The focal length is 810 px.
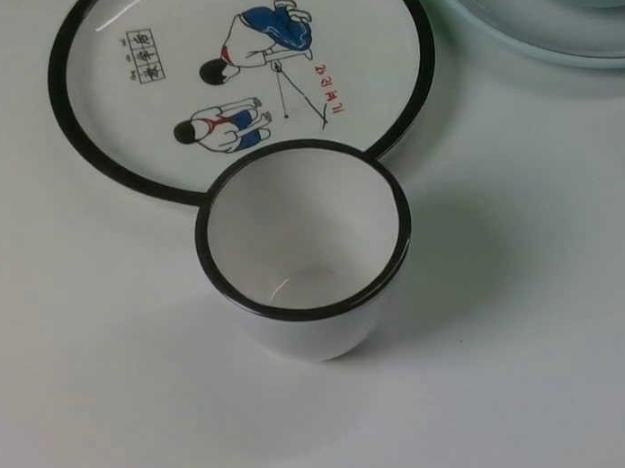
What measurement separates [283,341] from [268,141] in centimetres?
13.5

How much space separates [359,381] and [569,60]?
7.83 inches

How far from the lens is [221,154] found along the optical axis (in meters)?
0.399

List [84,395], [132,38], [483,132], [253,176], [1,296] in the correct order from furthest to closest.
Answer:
[132,38] > [483,132] > [1,296] > [84,395] > [253,176]

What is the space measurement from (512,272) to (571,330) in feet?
0.121

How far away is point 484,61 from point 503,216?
0.100m

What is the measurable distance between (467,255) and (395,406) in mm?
79

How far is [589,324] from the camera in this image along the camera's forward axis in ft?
1.130

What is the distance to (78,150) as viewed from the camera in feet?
1.257

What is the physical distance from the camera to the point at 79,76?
16.46 inches

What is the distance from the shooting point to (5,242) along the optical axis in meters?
0.388

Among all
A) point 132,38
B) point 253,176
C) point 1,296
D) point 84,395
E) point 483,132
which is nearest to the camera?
point 253,176

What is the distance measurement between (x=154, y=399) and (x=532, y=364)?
0.157 metres

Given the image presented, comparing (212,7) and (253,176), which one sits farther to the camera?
(212,7)

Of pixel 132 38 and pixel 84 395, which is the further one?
pixel 132 38

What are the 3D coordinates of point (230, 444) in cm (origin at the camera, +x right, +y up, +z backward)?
(-3.2, -8.3, -32.9)

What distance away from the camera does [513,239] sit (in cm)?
37.0

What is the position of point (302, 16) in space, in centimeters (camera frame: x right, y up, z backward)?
(-0.5, 11.9, -44.4)

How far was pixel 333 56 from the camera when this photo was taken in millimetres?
428

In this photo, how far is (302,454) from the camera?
0.325 metres

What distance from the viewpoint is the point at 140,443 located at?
333mm

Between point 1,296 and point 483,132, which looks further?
point 483,132

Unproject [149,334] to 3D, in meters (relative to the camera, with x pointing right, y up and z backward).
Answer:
(-0.069, -0.043, -0.358)
